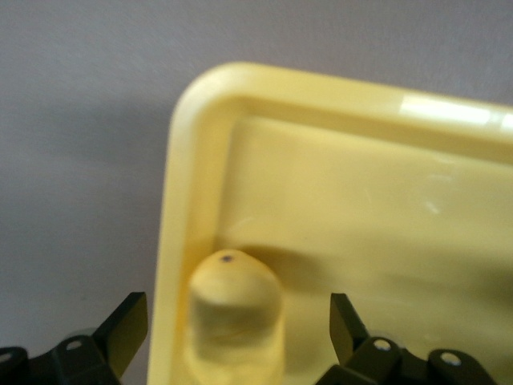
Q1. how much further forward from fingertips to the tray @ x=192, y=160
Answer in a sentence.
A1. Ignoring sideways offset, the tray @ x=192, y=160 is ahead of the fingertips along the approach axis by 1.5 cm.

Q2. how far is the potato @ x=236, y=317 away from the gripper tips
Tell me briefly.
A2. Straight-line range from the fingertips to the potato @ x=236, y=317: 0.5 cm.

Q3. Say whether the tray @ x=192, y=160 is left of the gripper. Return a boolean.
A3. True

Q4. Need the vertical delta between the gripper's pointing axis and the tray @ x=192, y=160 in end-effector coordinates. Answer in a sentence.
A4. In the wrist camera image, the vertical offset of the tray @ x=192, y=160 from the gripper's pointing line is 8.1 cm up.

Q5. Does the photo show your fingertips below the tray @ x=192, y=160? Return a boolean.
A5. True.

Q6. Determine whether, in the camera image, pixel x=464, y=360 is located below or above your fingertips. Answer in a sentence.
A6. Pixel x=464, y=360 appears below the fingertips in the camera image.

